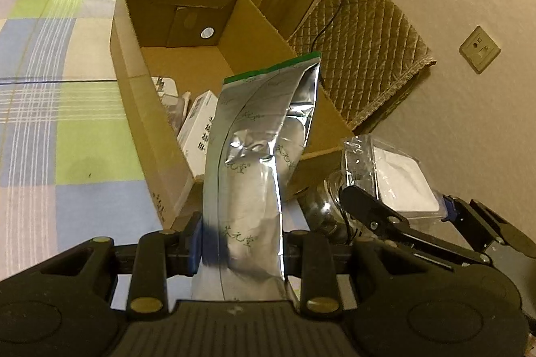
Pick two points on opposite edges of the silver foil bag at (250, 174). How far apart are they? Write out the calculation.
True span ≈ 3.7 cm
Edge pixels: (205, 167), (288, 181)
Span in the image = √((288 − 205)² + (181 − 167)²) = 84 px
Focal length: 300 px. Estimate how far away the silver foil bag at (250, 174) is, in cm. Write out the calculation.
Distance from the camera = focal length × true span / span in the image = 300 × 3.7 / 84 = 13.2 cm
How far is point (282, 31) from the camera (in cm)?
105.3
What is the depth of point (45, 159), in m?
0.311
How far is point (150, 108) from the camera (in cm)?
28.0
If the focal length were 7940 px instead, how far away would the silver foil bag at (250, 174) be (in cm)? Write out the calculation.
Distance from the camera = focal length × true span / span in the image = 7940 × 3.7 / 84 = 349.7 cm
